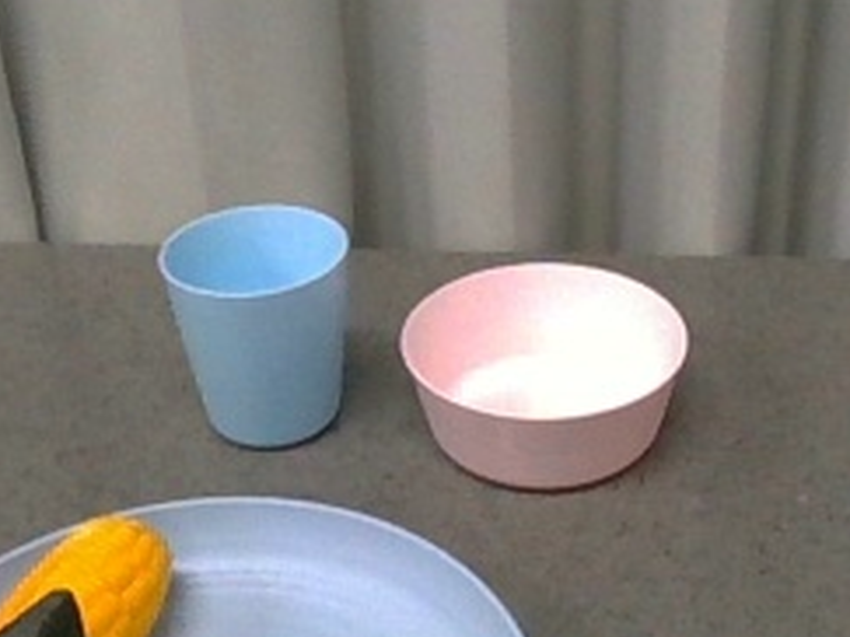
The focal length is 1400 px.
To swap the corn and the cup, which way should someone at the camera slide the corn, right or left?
Right.
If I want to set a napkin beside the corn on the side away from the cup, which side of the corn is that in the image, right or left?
Left.
